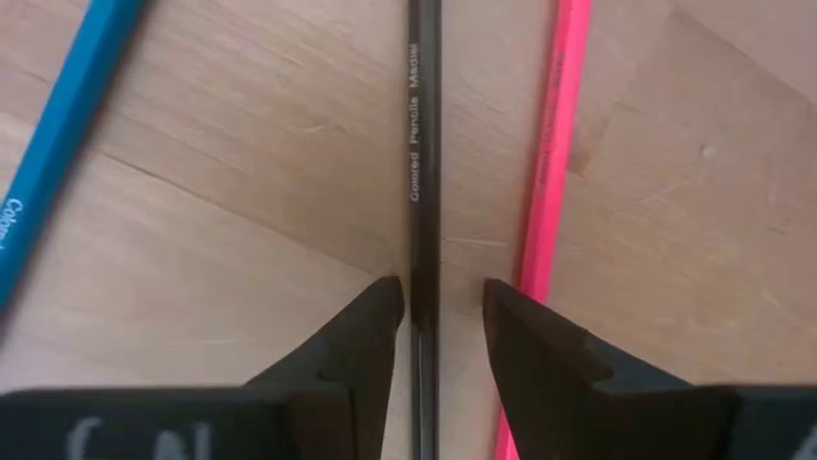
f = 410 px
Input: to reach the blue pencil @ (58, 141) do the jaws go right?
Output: No.
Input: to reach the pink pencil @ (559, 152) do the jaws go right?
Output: Yes.
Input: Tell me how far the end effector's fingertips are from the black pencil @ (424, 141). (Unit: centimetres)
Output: The black pencil @ (424, 141) lies roughly 4.3 cm from the fingertips.
